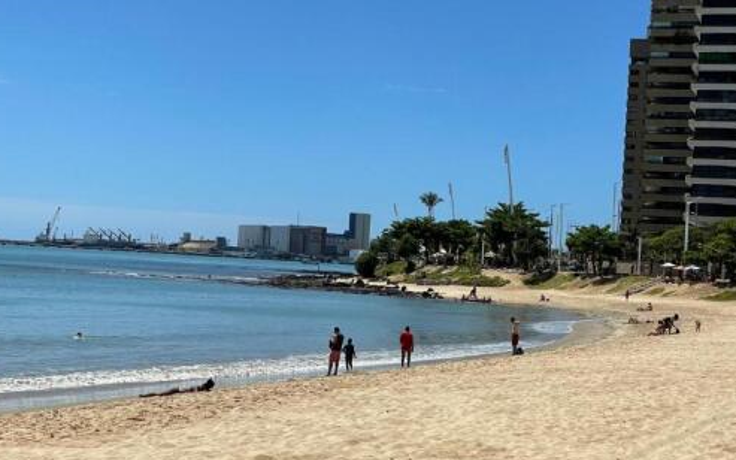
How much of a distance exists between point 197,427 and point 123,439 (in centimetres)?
146

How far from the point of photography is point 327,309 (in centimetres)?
7843

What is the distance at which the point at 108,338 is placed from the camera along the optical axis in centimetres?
4450

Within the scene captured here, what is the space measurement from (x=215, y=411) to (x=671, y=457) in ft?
31.4

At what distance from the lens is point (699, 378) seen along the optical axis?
21.0 meters

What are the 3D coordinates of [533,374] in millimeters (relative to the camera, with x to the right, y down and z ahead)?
(4312, 3752, 24248)

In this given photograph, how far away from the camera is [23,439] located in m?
15.7

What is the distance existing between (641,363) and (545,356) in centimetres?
745

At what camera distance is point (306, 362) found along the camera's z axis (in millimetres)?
36099

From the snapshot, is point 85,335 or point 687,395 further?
point 85,335

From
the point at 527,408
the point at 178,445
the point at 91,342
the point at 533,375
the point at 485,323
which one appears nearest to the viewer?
the point at 178,445

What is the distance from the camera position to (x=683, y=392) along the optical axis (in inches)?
731

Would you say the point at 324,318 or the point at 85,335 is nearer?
the point at 85,335

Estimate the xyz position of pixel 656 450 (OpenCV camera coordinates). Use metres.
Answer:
(4.03, 3.08, 13.04)

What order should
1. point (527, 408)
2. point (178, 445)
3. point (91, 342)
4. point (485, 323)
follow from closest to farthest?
point (178, 445) → point (527, 408) → point (91, 342) → point (485, 323)

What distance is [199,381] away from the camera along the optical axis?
28841 mm

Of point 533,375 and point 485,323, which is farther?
point 485,323

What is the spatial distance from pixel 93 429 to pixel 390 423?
5.42 metres

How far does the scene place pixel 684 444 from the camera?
527 inches

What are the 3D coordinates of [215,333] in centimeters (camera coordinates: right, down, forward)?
(-809, 552, 4945)

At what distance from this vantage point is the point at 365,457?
509 inches

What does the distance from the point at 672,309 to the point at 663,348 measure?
148 ft

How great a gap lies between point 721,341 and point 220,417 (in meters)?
24.0
